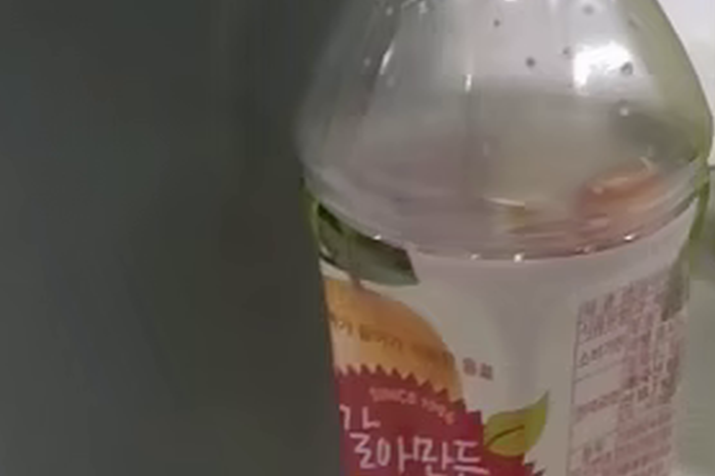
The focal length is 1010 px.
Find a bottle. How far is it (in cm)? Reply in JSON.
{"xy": [507, 173], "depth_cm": 13.7}
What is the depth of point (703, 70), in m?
0.588
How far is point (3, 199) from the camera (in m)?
0.200
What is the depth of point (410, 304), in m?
0.148
